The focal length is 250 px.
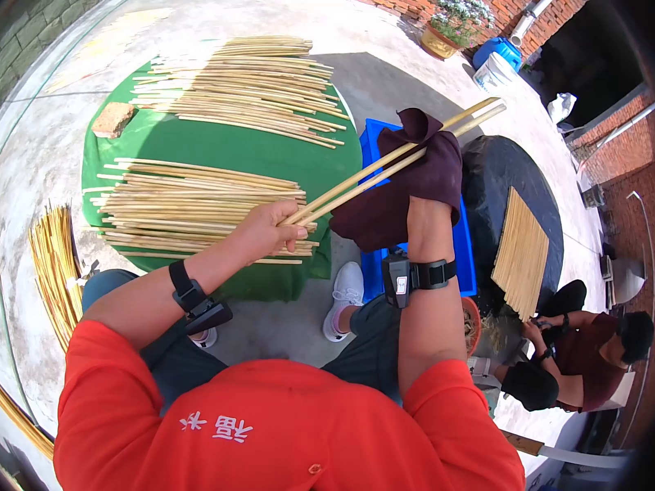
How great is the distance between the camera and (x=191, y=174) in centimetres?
53.4

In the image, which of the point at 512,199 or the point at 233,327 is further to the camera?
the point at 512,199

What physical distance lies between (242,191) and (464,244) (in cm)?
78.7

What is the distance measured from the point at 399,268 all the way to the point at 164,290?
287 mm

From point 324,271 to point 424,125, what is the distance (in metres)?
0.600

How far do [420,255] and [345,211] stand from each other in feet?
0.753

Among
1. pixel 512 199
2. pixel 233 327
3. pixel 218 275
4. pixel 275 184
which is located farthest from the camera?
pixel 512 199

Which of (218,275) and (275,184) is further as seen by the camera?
(275,184)

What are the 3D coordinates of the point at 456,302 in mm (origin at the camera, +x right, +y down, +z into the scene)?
(174, 76, 300)

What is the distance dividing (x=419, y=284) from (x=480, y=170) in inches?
33.22

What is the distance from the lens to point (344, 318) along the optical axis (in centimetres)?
70.4

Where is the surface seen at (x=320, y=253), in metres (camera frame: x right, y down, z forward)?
(-0.024, 0.026, 0.824)

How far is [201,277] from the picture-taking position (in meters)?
0.272

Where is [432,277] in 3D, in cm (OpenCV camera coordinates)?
(13.5, 4.1, 30.0)

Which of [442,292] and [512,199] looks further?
[512,199]

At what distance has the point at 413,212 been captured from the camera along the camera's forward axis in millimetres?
324

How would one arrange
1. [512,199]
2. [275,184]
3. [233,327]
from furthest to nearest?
[512,199] > [233,327] > [275,184]

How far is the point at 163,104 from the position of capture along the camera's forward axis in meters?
0.549

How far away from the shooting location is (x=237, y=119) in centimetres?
60.8

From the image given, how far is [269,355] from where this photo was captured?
71.0 centimetres

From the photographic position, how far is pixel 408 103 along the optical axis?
1.148m

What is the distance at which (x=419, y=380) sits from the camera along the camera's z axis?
0.278m

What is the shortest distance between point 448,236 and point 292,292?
0.524 m
